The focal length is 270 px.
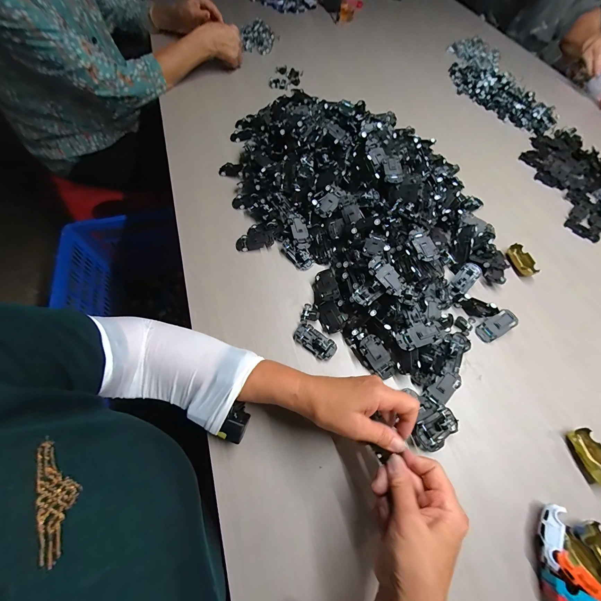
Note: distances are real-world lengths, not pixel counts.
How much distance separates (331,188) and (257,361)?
1.082ft

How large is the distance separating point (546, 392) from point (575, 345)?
107 millimetres

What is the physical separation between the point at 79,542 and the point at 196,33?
3.301ft

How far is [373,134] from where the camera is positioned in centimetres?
50.9

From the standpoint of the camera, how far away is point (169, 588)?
183 mm

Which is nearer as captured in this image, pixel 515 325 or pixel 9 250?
pixel 515 325

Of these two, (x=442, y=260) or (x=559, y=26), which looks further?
(x=559, y=26)

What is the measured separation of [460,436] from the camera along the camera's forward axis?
0.36 meters

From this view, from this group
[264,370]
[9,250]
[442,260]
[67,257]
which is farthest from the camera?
[9,250]

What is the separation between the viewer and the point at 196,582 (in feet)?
0.66

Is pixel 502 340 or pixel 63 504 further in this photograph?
pixel 502 340

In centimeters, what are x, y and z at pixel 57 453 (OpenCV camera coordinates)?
(-15.7, 9.9, 17.7)

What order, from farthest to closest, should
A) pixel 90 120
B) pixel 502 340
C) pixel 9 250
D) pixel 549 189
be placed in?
pixel 9 250
pixel 90 120
pixel 549 189
pixel 502 340

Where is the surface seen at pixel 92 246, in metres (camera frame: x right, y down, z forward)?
(-0.758, -0.195, 0.992)

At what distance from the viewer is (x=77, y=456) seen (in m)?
0.18

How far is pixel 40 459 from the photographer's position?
166 mm

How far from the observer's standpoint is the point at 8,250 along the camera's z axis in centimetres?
112.2

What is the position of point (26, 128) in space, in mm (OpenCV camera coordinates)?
(-765, -479, 761)

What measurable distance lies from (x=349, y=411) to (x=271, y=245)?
31.0cm

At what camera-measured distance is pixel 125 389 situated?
314mm

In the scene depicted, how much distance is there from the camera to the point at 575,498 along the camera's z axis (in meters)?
0.33

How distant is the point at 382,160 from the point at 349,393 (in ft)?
1.34

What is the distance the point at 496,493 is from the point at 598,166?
74.8 cm
